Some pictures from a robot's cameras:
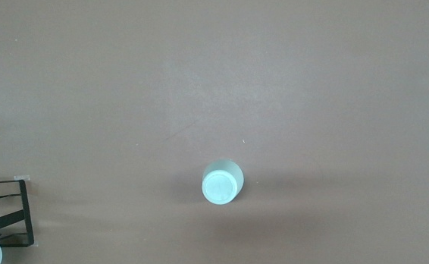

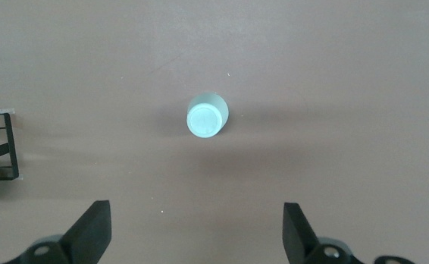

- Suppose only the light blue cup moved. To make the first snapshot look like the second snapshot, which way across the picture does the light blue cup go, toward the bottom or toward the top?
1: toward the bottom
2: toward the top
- 2
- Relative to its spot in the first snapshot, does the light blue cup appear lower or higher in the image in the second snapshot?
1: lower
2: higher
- 2
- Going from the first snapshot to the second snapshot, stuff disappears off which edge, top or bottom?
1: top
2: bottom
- 1
